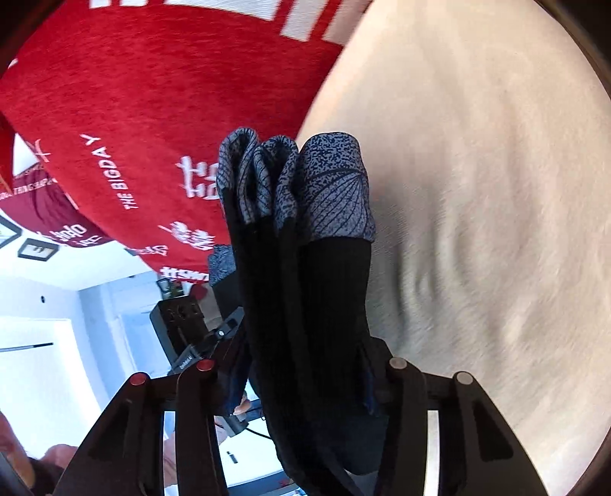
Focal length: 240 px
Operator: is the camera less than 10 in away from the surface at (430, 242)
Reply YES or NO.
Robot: YES
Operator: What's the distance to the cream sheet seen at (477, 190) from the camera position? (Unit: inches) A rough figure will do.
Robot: ~3 in
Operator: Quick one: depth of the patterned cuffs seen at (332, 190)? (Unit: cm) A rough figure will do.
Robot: ~9 cm
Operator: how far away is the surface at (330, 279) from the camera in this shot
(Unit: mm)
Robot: ~90 mm
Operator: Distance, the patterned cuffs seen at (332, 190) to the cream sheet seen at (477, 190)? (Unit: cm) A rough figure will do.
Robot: ~8 cm
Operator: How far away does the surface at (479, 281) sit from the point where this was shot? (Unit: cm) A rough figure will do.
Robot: ~9 cm
